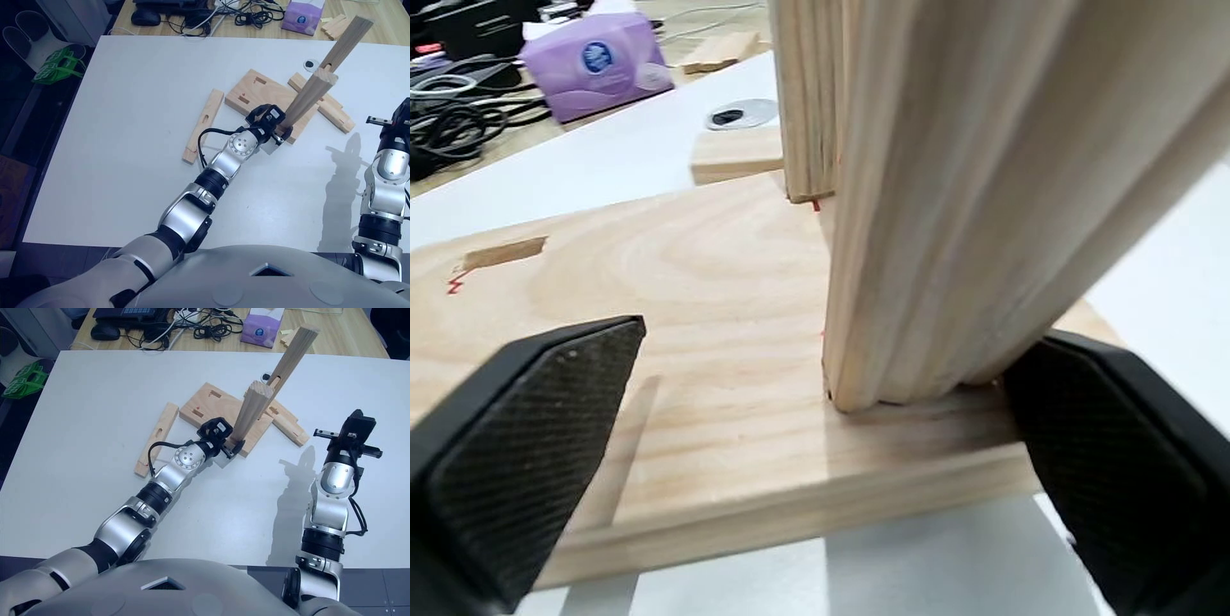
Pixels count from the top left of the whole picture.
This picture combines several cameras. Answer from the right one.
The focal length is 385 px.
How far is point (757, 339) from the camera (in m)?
0.104
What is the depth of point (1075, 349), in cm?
6.5
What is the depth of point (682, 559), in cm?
9.2
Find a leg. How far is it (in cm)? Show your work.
Pixel: (961, 191)
Edges: (835, 205), (1173, 205)
Size in the image = 1173 − 835 = 338 px
Physical size ≈ 4.6 cm
Depth = focal length × physical size / size in the image = 385 × 4.6 / 338 = 5.2 cm
